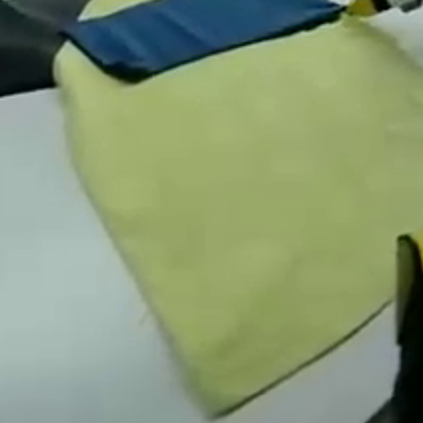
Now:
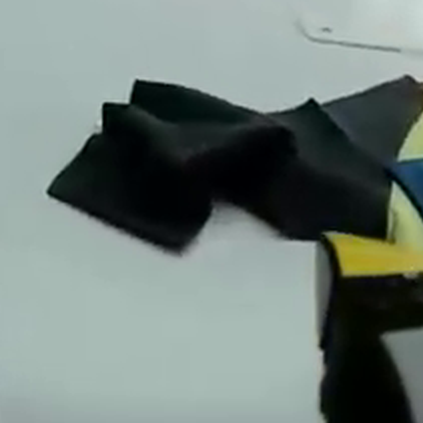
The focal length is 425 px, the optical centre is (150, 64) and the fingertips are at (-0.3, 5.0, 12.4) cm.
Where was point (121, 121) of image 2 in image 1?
out of view
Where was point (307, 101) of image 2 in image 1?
out of view
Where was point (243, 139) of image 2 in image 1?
out of view
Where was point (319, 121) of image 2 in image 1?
[1, 10]
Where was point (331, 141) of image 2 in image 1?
[10, 22]
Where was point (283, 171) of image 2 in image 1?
out of view
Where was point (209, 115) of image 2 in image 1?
out of view
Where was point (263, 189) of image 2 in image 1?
out of view
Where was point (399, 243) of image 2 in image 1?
[64, 85]
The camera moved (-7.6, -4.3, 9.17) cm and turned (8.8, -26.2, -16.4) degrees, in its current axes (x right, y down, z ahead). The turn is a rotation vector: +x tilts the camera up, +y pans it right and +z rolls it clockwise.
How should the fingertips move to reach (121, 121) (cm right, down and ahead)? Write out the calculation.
In image 1: out of view, so can't triangulate
Estimated depth ≈ 25.3 cm
Right of the camera = (x - centre x) × depth / focal length = (121 - 150) × 25.3 / 425 = -1.7 cm
Down from the camera = (y - centre y) × depth / focal length = (121 - 64) × 25.3 / 425 = 3.4 cm
Offset = (right, down, depth) - fingertips = (-1.7, 3.4, 25.3) - (-0.3, 5.0, 12.4) = (-1.4, -1.6, 12.9) cm
Would closing now pinch that exact spot? no
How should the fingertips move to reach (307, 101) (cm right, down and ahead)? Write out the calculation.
In image 1: out of view, so can't triangulate
Estimated depth ≈ 31.7 cm
Right of the camera ≈ 12.3 cm
Down from the camera ≈ 2.9 cm
Offset = (right, down, depth) - fingertips = (12.3, 2.9, 31.7) - (-0.3, 5.0, 12.4) = (12.6, -2.1, 19.3) cm
Would closing now pinch that exact spot? no
